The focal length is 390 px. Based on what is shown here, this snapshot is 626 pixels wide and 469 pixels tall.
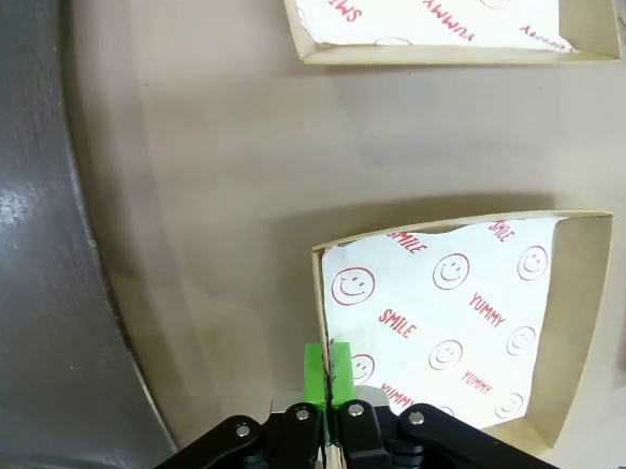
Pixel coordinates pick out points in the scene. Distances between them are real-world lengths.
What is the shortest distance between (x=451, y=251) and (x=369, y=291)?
1.55 inches

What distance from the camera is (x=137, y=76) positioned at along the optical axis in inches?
5.39

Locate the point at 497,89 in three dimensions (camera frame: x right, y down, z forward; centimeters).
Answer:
(7.7, -6.2, 14.3)

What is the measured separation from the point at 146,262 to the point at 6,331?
0.105 metres

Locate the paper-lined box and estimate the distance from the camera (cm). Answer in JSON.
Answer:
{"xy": [461, 318], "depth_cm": 16.9}

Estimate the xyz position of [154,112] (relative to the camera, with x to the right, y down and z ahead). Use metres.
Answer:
(-0.063, -0.049, 0.141)

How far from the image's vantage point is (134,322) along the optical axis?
0.547 ft

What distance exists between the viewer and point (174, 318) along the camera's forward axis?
16.6 centimetres

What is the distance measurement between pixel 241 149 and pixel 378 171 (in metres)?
0.055

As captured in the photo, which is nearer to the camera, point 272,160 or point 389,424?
point 389,424

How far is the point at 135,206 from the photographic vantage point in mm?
152

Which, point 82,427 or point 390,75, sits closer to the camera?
point 390,75

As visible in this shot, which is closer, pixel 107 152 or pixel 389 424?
pixel 389 424

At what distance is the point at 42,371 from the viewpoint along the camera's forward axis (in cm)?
17.1

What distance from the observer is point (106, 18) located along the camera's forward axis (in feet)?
0.421

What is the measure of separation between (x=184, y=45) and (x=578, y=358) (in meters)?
0.230

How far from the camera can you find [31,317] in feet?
0.528

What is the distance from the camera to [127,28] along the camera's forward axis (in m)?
0.130
